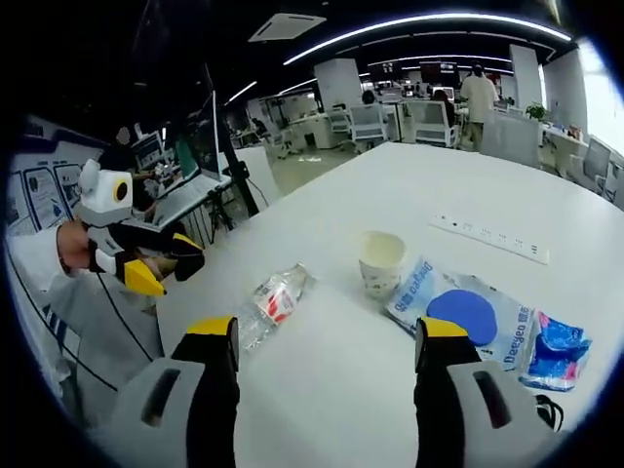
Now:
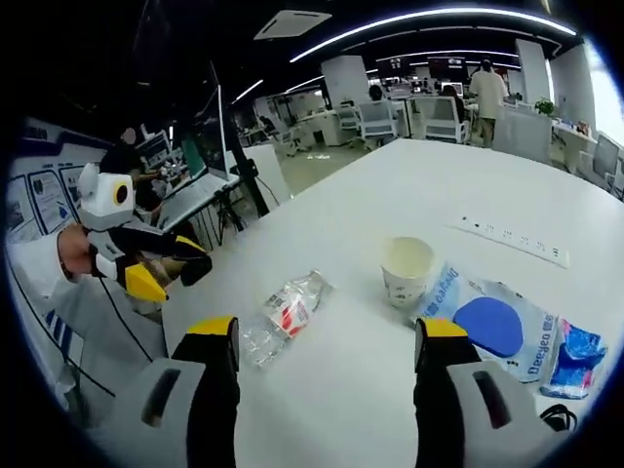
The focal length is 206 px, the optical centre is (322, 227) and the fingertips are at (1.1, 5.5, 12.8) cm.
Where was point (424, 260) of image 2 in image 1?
[397, 253]
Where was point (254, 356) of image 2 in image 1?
[243, 342]
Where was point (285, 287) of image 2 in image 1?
[271, 277]
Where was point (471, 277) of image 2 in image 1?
[445, 270]
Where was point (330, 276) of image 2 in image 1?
[314, 269]
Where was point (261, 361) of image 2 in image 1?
[249, 346]
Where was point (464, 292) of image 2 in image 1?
[438, 284]
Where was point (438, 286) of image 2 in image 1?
[412, 278]
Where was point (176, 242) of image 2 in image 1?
[174, 239]
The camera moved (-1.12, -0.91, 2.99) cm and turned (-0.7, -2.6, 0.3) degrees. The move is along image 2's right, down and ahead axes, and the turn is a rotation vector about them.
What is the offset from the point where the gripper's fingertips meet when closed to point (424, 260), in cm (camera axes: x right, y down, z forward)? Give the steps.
In image 1: (397, 253)
Lens distortion: too large to triangulate
Depth by eye ≈ 22.0 cm
Right of the camera ≈ 12.0 cm
Down from the camera ≈ 3.9 cm
From the fingertips = (right, down, depth) - fingertips = (12.0, 3.9, 22.0) - (1.1, 5.5, 12.8) = (10.9, -1.6, 9.2) cm
Between the fingers? no
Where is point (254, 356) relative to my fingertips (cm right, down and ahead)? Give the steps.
In image 1: (243, 342)
Lens distortion: too large to triangulate
Depth by eye ≈ 22.2 cm
Right of the camera ≈ -8.9 cm
Down from the camera ≈ 17.0 cm
From the fingertips = (right, down, depth) - fingertips = (-8.9, 17.0, 22.2) - (1.1, 5.5, 12.8) = (-10.0, 11.5, 9.4) cm
Between the fingers? no
